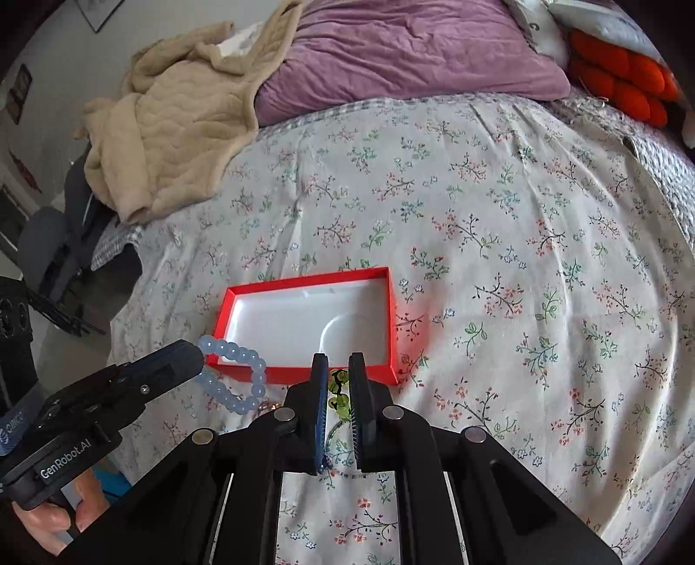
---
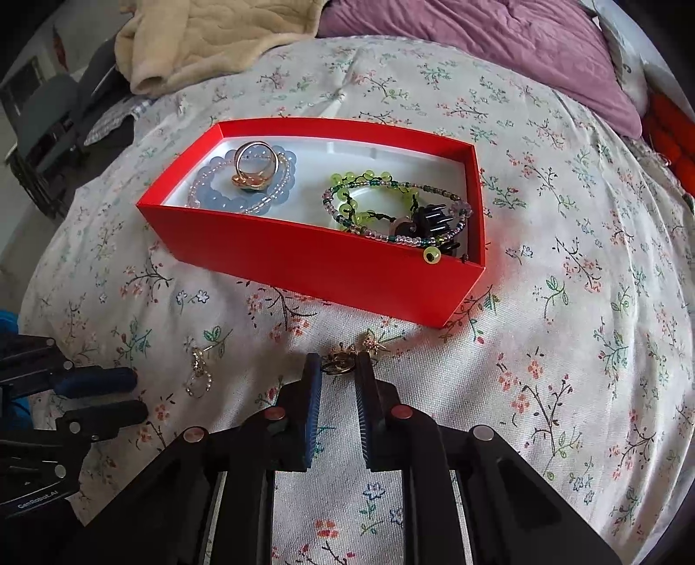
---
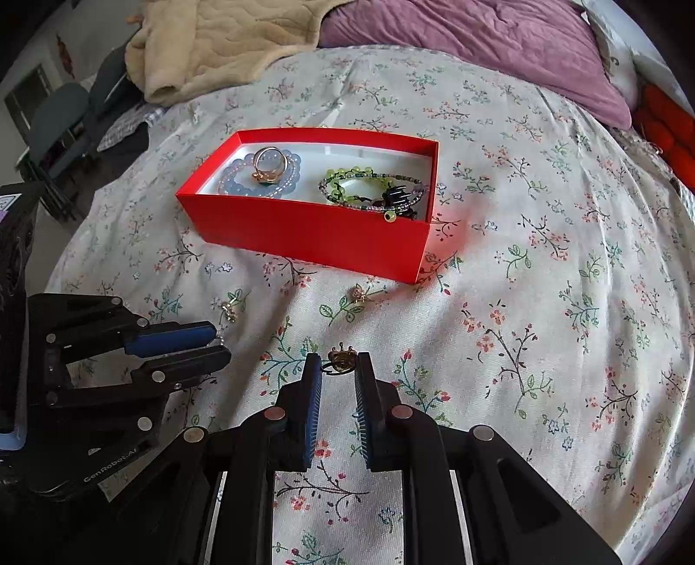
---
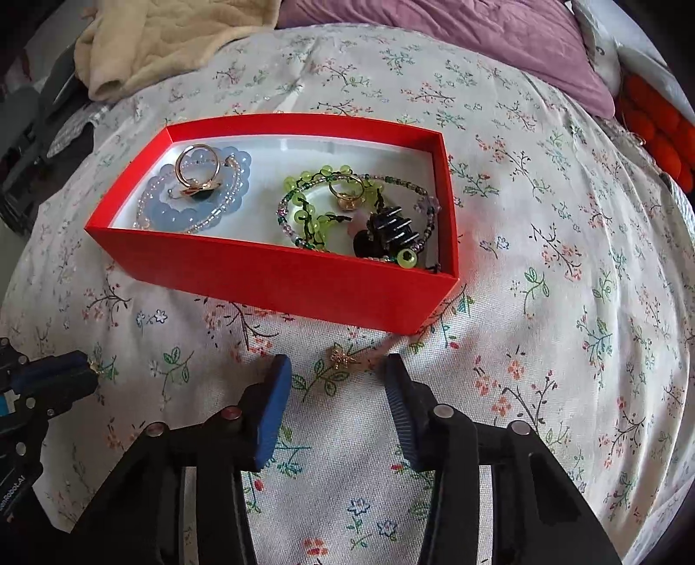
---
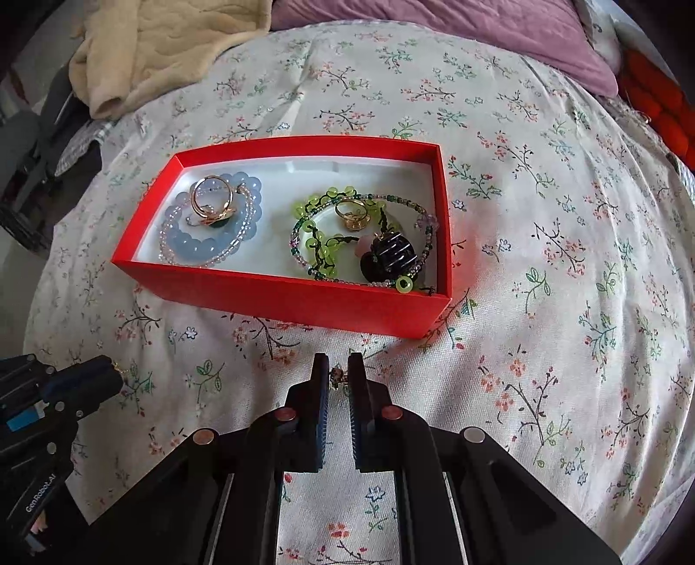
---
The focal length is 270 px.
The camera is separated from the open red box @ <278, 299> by 11.7cm.
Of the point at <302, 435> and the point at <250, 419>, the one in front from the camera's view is the point at <302, 435>.
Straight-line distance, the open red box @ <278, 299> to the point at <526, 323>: 13.9cm.
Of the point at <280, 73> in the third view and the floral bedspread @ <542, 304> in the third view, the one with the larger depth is the point at <280, 73> in the third view.
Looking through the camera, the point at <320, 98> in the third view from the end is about 32.1cm away.
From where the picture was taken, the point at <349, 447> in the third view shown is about 12.7cm away.
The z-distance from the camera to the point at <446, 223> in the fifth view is 10.0cm.
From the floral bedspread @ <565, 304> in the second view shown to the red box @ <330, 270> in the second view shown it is 14.9cm.
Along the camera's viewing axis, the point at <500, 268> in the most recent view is 14.1cm out.
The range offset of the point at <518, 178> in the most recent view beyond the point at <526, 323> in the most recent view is 4.0cm.
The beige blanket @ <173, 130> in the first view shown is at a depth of 55.1cm.
